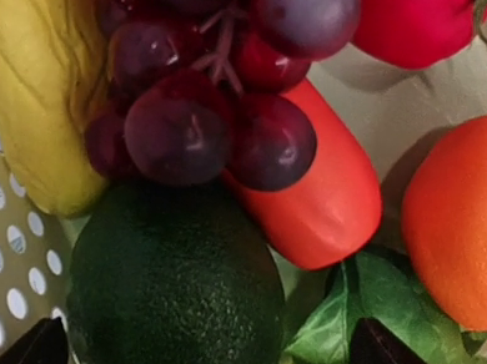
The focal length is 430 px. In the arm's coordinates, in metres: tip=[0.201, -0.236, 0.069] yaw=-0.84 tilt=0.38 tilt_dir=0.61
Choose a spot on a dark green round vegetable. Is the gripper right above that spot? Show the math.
Dark green round vegetable: pixel (176, 302)
Where the gripper would land: (207, 338)
Error right in the image ≈ -0.008 m
Error up in the image ≈ 0.009 m
Image right, in the arm's axes = (cos(yaw), sin(yaw)) = (cos(-0.84), sin(-0.84)) = (0.667, -0.745)
Image up, in the arm's axes = (-sin(yaw), cos(yaw)) = (0.745, 0.667)
Move = error right * image right + error up * image up = -0.008 * (0.667, -0.745) + 0.009 * (0.745, 0.667) = (0.001, 0.012) m
Target = tip + move = (0.201, -0.236) + (0.001, 0.012) = (0.202, -0.224) m
Length of the move = sqrt(0.001^2 + 0.012^2) = 0.012 m
Lined up (within 0.02 m)? 0.012 < 0.02, so yes
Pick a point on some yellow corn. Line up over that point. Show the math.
Yellow corn: pixel (18, 35)
Where the gripper would land: (207, 338)
Error right in the image ≈ -0.051 m
Error up in the image ≈ 0.077 m
Image right, in the arm's axes = (cos(yaw), sin(yaw)) = (cos(-0.84), sin(-0.84)) = (0.667, -0.745)
Image up, in the arm's axes = (-sin(yaw), cos(yaw)) = (0.745, 0.667)
Move = error right * image right + error up * image up = -0.051 * (0.667, -0.745) + 0.077 * (0.745, 0.667) = (0.023, 0.089) m
Target = tip + move = (0.201, -0.236) + (0.023, 0.089) = (0.224, -0.147) m
Length of the move = sqrt(0.023^2 + 0.089^2) = 0.092 m
Lined up before moving (within 0.02 m)? 0.092 >= 0.02, so no
